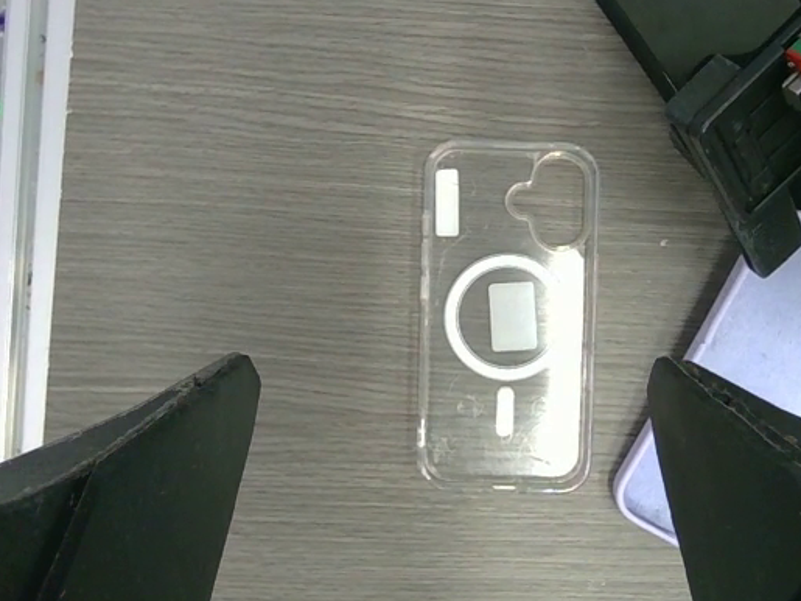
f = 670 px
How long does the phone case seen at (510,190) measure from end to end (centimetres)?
15.3 cm
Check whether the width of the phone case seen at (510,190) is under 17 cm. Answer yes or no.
yes
